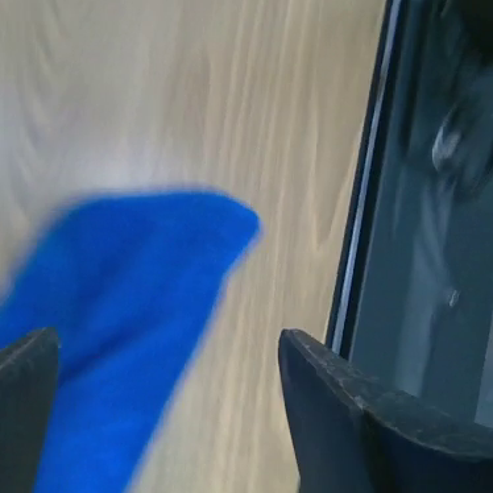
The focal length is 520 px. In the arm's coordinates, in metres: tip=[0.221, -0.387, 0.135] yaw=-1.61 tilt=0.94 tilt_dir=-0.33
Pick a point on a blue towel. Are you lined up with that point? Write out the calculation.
Blue towel: at (145, 261)
Spot straight below the gripper: (91, 314)
Error right in the image ≈ 0.028 m
Error up in the image ≈ 0.026 m
Image right, in the arm's axes = (cos(yaw), sin(yaw)) = (cos(-1.61), sin(-1.61)) = (-0.039, -0.999)
Image up, in the arm's axes = (-sin(yaw), cos(yaw)) = (0.999, -0.039)
Move = error right × image right + error up × image up = 0.028 × (-0.039, -0.999) + 0.026 × (0.999, -0.039) = (0.025, -0.029) m
Goal = tip + move = (0.221, -0.387) + (0.025, -0.029) = (0.246, -0.416) m
Distance to move = √(0.025² + (-0.029)²) = 0.038 m
Lined up (within 0.02 m)? 0.038 ≥ 0.02, so no
